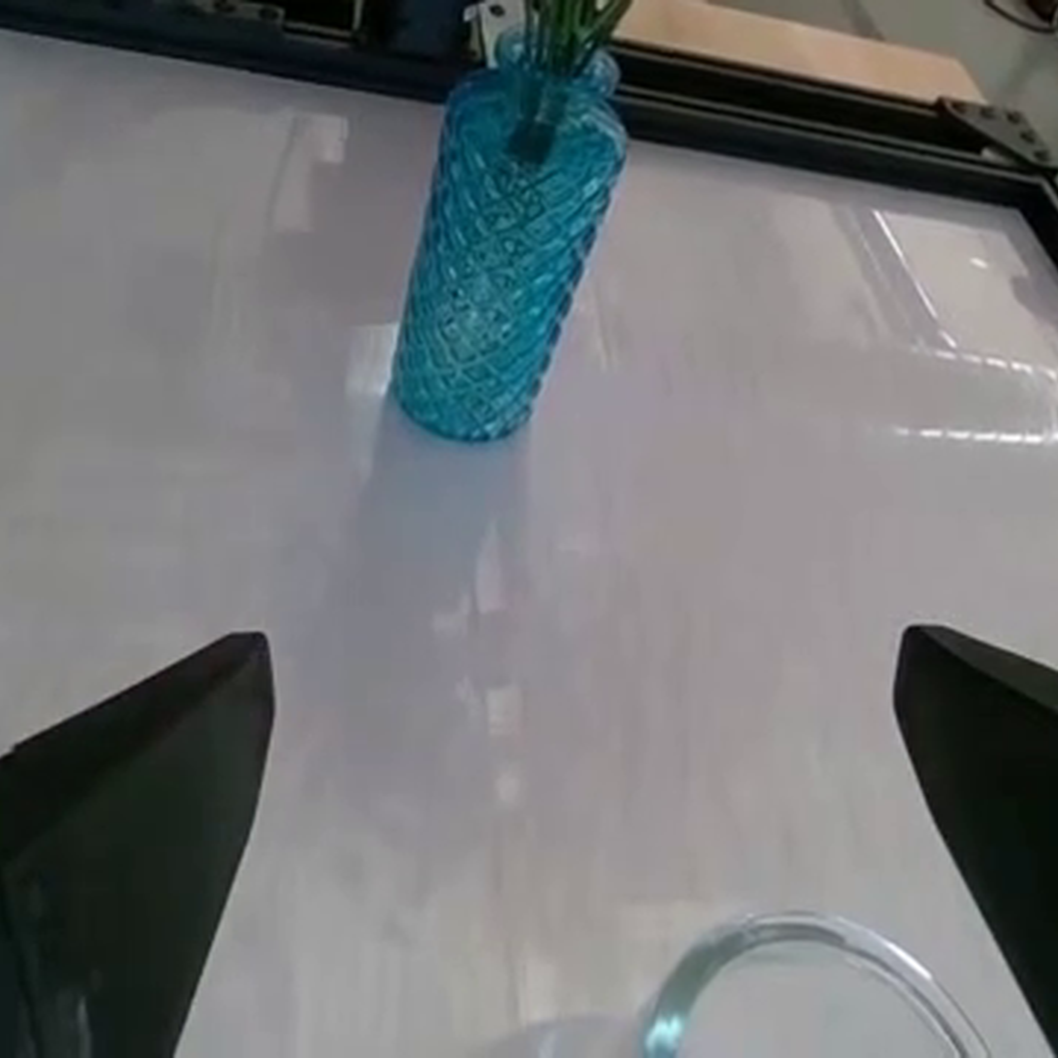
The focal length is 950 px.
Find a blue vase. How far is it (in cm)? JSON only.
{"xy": [533, 142], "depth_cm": 27.4}
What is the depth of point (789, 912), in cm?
27.0
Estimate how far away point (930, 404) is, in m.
0.43
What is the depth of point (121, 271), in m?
0.37
